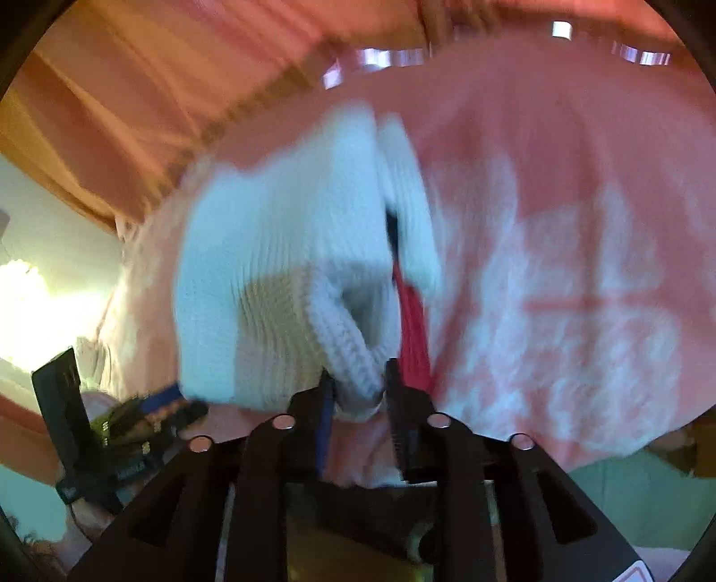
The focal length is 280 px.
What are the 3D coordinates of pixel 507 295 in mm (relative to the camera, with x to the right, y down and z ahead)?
(82, -2, 134)

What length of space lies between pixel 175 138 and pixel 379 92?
1.745 ft

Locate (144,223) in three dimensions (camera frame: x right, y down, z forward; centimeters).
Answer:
(-65.1, -23.1, 61.9)

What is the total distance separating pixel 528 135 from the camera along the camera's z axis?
0.16 m

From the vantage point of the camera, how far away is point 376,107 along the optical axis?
27.5 cm

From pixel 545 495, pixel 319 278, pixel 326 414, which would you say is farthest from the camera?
pixel 319 278

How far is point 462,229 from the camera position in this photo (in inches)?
6.48

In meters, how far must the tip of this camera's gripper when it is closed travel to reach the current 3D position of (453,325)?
0.06

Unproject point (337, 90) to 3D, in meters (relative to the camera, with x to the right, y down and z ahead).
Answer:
(-0.033, -0.336, 0.344)

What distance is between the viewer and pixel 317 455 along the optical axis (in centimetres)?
6.7

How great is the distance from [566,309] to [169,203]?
31.36 inches

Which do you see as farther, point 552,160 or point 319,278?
point 552,160

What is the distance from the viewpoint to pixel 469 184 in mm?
175

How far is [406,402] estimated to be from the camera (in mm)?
88

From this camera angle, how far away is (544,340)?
4.51 inches

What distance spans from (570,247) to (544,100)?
0.579 feet

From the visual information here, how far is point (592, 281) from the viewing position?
10.9cm

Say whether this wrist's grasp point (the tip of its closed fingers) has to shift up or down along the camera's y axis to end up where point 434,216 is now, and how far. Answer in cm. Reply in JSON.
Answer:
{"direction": "up", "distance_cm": 9.4}

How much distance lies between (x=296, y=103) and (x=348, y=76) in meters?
0.11

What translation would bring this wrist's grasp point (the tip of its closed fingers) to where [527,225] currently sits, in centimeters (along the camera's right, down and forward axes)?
(10.4, -8.2, 1.3)

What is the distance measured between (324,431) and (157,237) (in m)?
0.65

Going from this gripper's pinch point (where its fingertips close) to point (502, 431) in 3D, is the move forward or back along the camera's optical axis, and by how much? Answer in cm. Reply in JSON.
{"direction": "back", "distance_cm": 2.2}

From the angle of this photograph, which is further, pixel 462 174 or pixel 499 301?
pixel 462 174

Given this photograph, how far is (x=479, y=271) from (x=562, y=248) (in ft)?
0.18

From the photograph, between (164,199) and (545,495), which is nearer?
(545,495)

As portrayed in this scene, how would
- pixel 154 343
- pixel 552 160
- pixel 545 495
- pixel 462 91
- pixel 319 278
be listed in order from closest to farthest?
pixel 545 495 → pixel 319 278 → pixel 552 160 → pixel 462 91 → pixel 154 343

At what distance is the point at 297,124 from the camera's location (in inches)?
13.84
